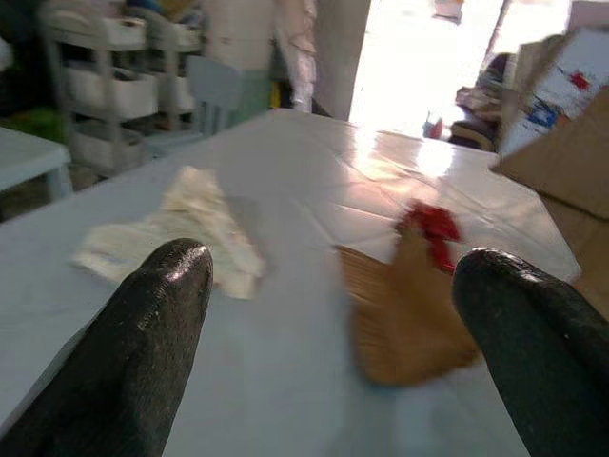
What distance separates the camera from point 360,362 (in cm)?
23.2

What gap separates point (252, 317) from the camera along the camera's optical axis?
0.820 ft

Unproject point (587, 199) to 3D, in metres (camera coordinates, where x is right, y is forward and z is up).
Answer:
(0.142, 0.195, 0.015)

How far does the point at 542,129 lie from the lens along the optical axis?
22.7 centimetres

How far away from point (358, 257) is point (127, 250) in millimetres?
169

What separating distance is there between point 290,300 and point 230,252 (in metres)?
0.054

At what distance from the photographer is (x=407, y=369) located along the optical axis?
225 millimetres

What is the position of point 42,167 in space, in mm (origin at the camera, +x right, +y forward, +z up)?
(-699, 1019, 162)

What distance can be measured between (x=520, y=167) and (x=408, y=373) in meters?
0.131

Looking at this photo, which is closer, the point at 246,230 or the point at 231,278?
the point at 231,278

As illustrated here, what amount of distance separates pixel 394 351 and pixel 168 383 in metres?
0.187

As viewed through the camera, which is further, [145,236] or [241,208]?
[241,208]

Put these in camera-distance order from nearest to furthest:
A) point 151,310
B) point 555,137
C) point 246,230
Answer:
point 151,310 → point 555,137 → point 246,230

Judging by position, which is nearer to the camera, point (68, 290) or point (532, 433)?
point (532, 433)

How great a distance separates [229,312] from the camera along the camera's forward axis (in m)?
0.251

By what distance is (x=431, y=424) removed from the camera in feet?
0.664

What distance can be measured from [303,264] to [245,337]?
93mm

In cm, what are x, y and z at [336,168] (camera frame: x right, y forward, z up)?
(4.0, 52.9, 8.1)

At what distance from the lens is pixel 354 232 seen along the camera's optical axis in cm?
37.5

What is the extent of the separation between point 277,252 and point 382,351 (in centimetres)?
12.5

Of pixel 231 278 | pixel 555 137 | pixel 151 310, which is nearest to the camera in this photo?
pixel 151 310

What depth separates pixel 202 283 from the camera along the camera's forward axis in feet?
0.305

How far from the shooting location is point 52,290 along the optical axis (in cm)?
24.3
